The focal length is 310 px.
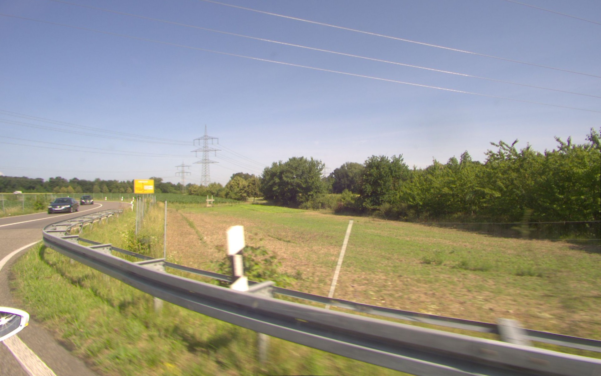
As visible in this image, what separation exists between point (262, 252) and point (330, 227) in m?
11.1

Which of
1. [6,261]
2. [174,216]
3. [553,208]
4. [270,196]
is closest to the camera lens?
[6,261]

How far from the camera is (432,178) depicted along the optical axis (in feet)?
93.2

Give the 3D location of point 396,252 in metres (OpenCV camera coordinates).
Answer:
(4.01, 2.37, 12.86)

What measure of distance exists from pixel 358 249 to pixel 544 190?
12204 mm

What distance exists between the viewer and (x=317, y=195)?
5288 cm

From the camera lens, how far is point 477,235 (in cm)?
1885

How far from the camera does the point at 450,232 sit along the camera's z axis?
20.0 m

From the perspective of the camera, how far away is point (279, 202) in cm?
6017

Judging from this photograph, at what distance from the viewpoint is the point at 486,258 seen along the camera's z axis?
37.9ft

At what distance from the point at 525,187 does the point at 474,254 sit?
10695 millimetres

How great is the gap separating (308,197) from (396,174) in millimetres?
19997

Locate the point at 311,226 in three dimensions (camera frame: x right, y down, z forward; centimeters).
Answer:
(86, 254, 2519)

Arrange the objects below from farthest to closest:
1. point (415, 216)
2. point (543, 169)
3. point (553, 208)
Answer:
point (415, 216) > point (543, 169) > point (553, 208)

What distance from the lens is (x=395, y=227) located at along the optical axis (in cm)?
2316

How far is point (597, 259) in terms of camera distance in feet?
37.3

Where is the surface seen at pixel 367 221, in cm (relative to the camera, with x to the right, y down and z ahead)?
(617, 252, 2844)

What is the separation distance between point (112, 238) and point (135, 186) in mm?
53428

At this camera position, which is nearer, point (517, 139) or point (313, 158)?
point (517, 139)

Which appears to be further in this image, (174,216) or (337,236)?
(174,216)

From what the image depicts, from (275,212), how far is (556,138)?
3294 cm

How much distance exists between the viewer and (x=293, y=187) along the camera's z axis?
56169 millimetres
